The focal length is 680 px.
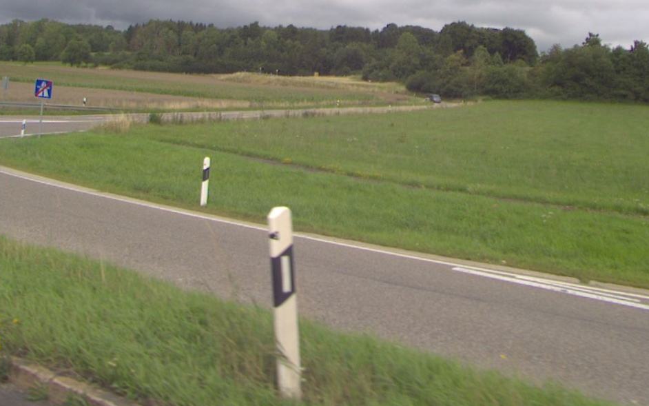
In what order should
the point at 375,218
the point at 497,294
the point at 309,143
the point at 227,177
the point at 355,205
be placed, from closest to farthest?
the point at 497,294
the point at 375,218
the point at 355,205
the point at 227,177
the point at 309,143

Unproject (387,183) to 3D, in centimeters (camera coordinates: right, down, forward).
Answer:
(179, -56, 1919)

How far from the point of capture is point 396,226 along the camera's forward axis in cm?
1432

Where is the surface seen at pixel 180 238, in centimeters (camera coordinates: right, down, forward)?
(-205, 49, 975)

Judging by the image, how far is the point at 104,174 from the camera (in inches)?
786

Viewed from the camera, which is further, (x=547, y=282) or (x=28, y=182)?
(x=28, y=182)

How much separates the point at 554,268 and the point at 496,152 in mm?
26930

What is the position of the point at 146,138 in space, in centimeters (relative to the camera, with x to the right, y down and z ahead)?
(-814, -283, 3098)

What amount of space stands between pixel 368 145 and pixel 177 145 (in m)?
11.3

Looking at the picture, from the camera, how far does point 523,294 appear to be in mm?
8632

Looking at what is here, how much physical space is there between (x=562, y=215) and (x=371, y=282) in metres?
9.16

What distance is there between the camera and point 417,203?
1622cm

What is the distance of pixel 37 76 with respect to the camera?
31709 mm

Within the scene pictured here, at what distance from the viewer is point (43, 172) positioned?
689 inches

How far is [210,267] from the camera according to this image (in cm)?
795

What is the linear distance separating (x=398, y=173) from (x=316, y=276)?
17.0 metres

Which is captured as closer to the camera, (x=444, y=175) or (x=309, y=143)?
(x=444, y=175)

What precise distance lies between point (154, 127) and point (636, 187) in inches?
1072

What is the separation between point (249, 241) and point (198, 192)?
538 centimetres

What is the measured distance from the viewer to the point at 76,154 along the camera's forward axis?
23.2 m

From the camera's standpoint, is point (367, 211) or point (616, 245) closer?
point (616, 245)

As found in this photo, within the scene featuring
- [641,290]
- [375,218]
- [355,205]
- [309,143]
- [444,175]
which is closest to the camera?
[641,290]

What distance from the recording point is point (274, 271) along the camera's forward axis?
822cm
